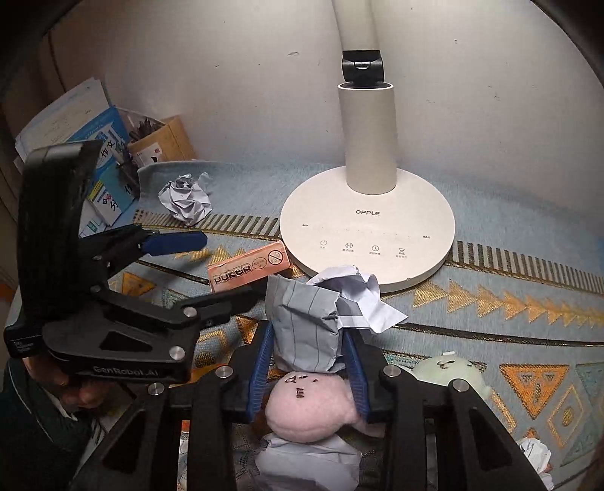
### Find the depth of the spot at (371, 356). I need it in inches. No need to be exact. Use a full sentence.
Looking through the camera, the spot at (371, 356) is about 3 in away.

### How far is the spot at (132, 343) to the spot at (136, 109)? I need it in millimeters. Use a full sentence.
The spot at (132, 343) and the spot at (136, 109) are 423 mm apart.

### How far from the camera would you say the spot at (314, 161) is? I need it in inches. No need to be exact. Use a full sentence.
The camera is separated from the spot at (314, 161) by 11 in.

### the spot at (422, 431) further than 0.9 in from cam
yes

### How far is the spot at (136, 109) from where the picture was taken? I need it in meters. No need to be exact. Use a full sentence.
The spot at (136, 109) appears at a camera distance of 0.26 m.

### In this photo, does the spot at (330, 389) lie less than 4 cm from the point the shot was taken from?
no

